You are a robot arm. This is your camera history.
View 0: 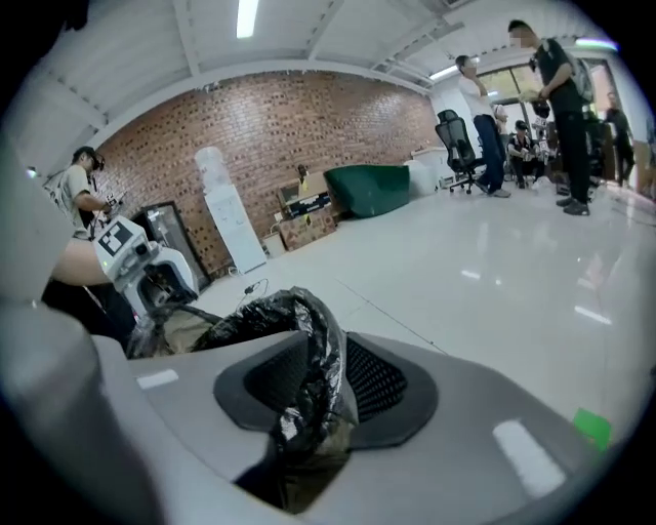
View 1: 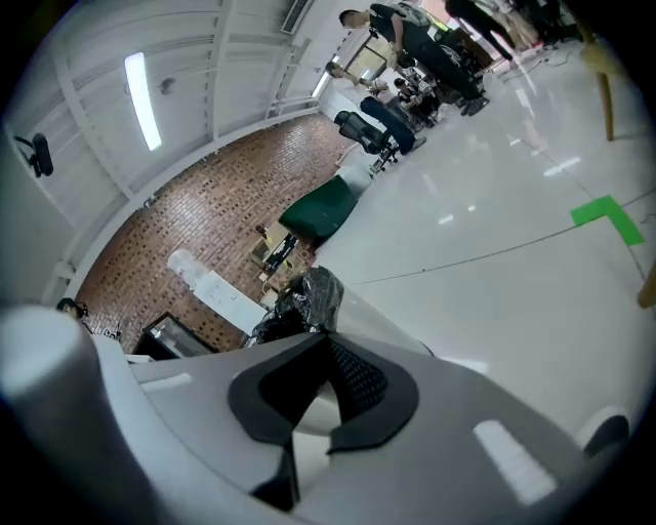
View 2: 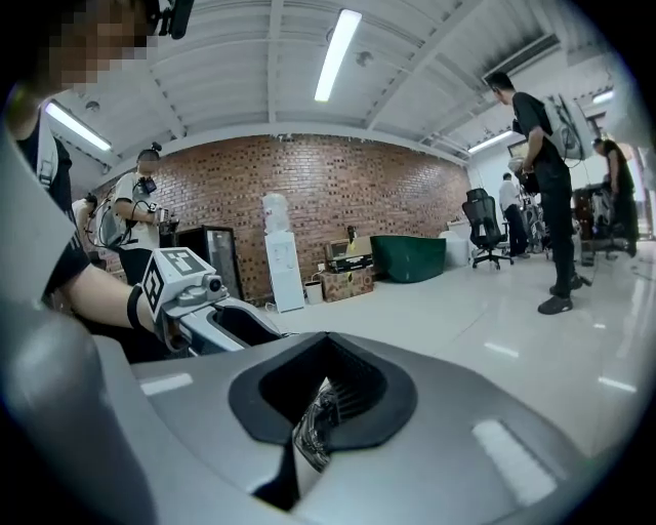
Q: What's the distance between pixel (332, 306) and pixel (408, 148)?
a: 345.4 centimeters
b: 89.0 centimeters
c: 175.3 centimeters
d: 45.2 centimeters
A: a: 345.4 centimeters
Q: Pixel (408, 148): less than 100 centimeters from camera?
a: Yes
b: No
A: b: No
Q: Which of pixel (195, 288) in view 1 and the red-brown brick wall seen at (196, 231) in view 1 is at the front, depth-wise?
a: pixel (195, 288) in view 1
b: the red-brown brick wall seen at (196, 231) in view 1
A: a: pixel (195, 288) in view 1
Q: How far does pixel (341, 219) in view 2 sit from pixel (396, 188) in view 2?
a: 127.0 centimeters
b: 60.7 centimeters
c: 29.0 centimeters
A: a: 127.0 centimeters
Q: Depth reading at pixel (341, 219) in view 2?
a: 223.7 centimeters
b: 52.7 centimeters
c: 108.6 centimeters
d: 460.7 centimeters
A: a: 223.7 centimeters
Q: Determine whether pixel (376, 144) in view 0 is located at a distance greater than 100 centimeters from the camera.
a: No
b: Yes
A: b: Yes
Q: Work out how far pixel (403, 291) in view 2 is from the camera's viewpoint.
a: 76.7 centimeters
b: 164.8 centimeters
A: b: 164.8 centimeters
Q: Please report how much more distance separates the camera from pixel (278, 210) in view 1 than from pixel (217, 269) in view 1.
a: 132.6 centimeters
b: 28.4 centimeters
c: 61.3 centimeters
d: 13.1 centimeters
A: c: 61.3 centimeters
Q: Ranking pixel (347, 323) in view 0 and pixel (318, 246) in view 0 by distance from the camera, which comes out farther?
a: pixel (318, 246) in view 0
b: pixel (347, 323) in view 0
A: a: pixel (318, 246) in view 0
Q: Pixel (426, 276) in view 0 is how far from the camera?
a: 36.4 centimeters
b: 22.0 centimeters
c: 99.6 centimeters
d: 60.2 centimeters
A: d: 60.2 centimeters
